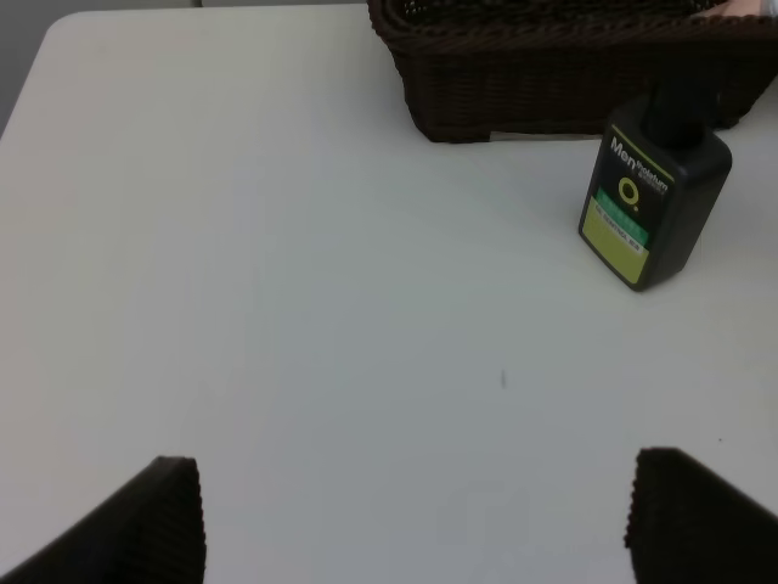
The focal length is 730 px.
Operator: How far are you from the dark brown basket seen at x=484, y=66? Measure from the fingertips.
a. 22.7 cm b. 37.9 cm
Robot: b. 37.9 cm
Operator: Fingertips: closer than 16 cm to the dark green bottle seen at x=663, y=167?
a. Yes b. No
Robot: b. No
